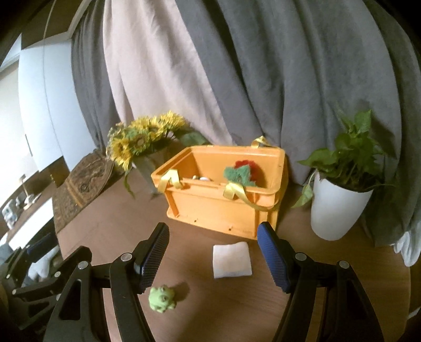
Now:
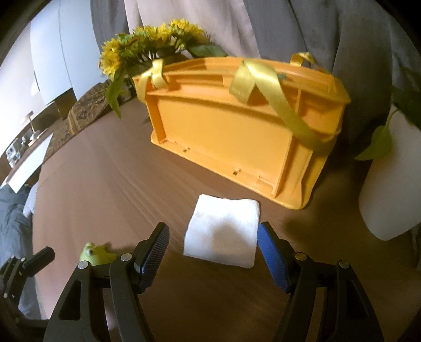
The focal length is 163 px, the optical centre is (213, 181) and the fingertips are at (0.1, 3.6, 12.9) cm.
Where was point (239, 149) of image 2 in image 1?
[229, 217]
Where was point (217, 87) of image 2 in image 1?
[213, 188]
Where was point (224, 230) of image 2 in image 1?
[232, 259]
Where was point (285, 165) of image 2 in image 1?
[255, 221]
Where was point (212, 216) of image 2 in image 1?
[224, 255]
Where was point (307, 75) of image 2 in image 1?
[262, 153]
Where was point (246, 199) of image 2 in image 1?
[239, 242]
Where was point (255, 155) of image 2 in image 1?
[239, 219]
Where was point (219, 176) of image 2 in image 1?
[220, 232]
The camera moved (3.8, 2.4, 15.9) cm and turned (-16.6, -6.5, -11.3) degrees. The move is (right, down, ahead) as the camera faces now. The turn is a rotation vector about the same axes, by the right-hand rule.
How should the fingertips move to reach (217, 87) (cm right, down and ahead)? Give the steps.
Same point in image 1: (213, 188)
Lens distortion: too large to triangulate
Estimated depth ~ 13.9 cm
Right of the camera ~ 0.5 cm
Down from the camera ~ -9.1 cm
Offset = (right, down, depth) - fingertips = (0.5, -9.1, 13.9) - (0.1, 3.6, 12.9) = (0.4, -12.7, 1.0) cm
Between the fingers? no
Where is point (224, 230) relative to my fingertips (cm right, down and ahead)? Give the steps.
Same point in image 1: (232, 259)
Lens distortion: too large to triangulate
Estimated depth ~ 16.8 cm
Right of the camera ~ 1.2 cm
Down from the camera ~ 5.3 cm
Offset = (right, down, depth) - fingertips = (1.2, 5.3, 16.8) - (0.1, 3.6, 12.9) = (1.1, 1.7, 3.9) cm
Between the fingers? no
